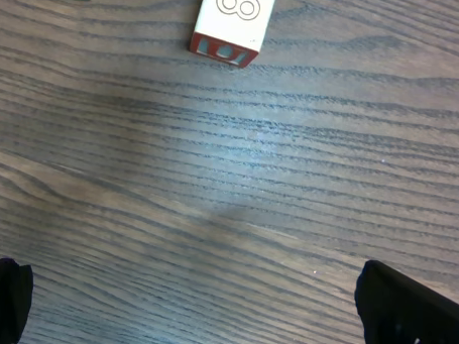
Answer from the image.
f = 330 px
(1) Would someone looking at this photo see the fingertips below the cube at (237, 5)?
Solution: yes
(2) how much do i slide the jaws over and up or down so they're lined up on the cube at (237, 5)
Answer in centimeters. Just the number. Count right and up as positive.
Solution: (+2.4, +7.2)
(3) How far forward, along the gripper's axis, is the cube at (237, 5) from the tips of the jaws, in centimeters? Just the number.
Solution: 8.3
